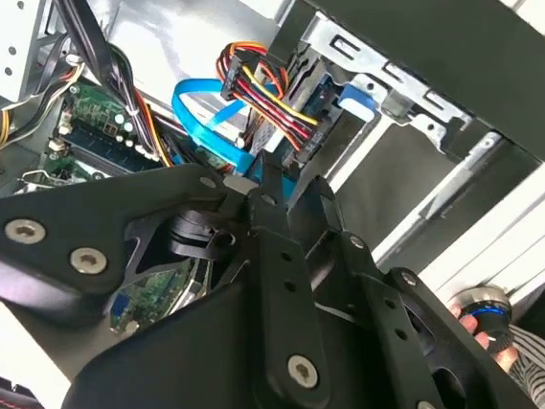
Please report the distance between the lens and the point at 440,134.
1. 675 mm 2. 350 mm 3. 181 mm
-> 3
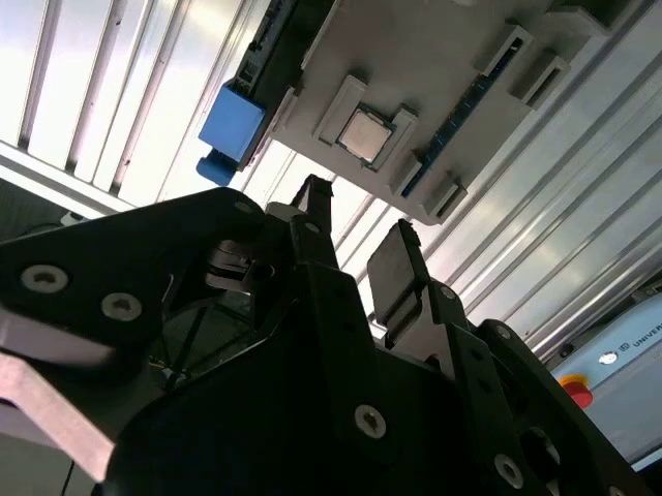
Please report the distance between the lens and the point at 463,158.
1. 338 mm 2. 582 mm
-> 1
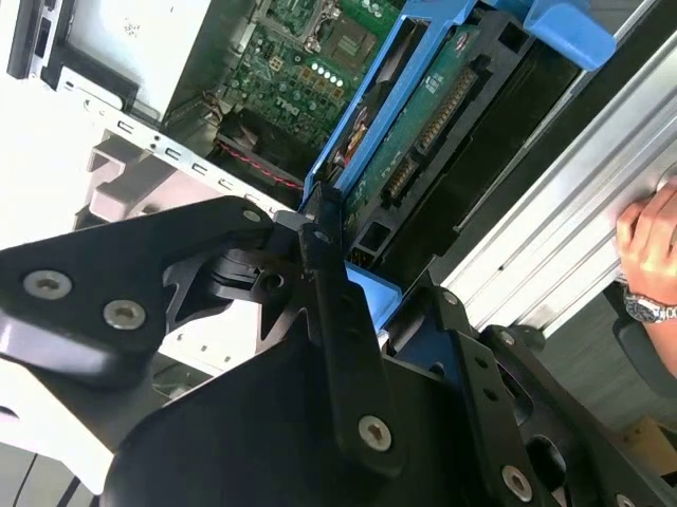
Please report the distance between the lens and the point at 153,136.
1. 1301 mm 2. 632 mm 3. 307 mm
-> 3
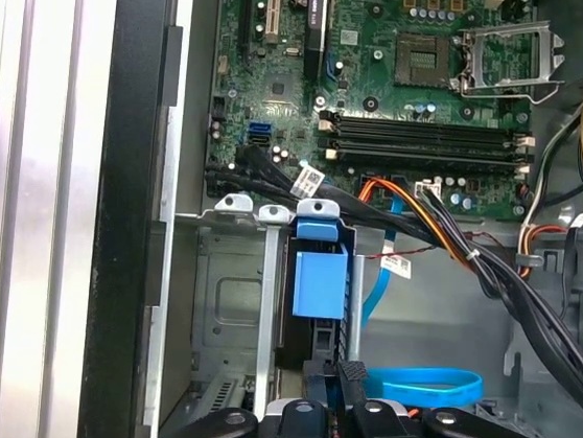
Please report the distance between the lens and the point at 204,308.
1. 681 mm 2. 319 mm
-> 2
